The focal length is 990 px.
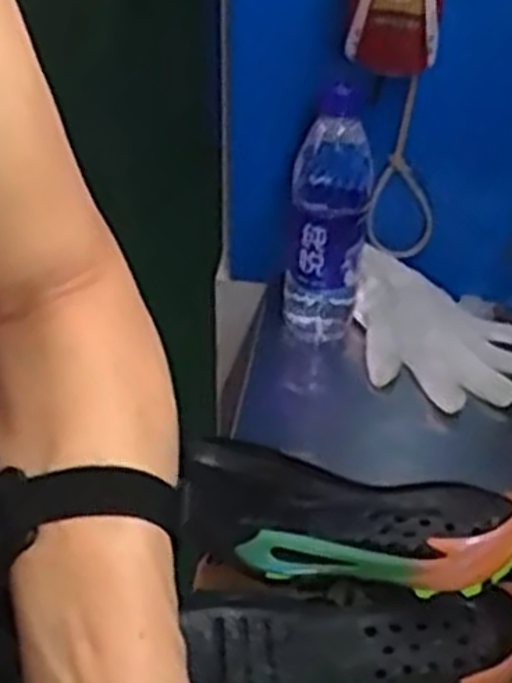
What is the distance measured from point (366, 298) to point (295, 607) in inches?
12.28

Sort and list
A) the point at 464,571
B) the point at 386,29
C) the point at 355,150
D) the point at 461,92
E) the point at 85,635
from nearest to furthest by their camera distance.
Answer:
the point at 85,635, the point at 464,571, the point at 386,29, the point at 355,150, the point at 461,92

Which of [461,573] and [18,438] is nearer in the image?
[18,438]

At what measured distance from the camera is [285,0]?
770 mm

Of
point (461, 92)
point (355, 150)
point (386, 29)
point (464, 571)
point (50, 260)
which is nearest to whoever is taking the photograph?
point (50, 260)

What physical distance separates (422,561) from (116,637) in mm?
316

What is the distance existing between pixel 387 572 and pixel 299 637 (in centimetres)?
7.5

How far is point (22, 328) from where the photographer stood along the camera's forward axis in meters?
0.401

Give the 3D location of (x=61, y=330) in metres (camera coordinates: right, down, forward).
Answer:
(-0.076, -0.004, 0.394)

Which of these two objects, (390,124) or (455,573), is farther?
(390,124)

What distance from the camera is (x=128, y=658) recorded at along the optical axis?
32.7cm

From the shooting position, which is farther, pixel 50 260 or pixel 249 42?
pixel 249 42

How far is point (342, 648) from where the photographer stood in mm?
631

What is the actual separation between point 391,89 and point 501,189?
178 mm

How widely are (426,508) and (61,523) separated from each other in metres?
0.355

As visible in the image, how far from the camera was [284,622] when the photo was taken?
644 millimetres

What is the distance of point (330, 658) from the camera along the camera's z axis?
2.059ft

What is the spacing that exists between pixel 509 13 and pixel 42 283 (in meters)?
0.570

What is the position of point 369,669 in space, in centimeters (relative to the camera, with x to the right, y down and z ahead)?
(7.2, 21.0, 62.3)

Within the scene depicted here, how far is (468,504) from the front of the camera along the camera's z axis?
0.653 metres

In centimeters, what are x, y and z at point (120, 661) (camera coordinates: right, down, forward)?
(-4.5, 10.6, 32.6)

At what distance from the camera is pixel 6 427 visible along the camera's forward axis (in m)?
0.398

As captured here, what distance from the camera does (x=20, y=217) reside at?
14.00 inches
